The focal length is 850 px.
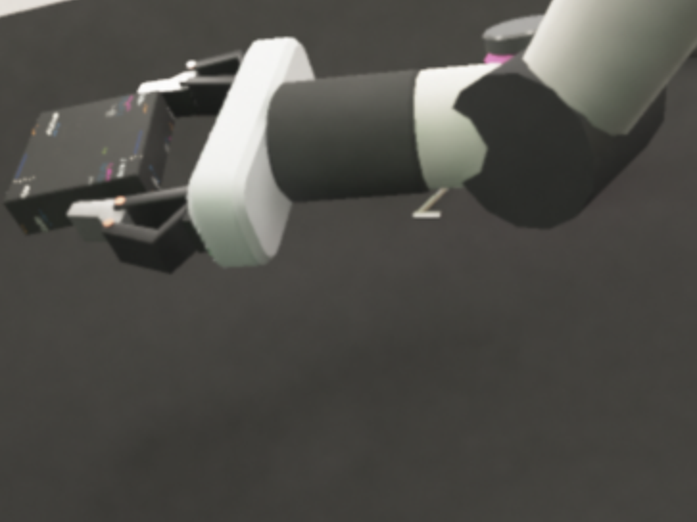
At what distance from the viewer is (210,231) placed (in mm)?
422

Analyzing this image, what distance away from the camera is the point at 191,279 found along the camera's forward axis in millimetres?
698

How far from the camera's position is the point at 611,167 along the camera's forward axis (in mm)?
391

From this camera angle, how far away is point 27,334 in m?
0.689

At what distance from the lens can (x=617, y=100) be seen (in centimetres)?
35.3
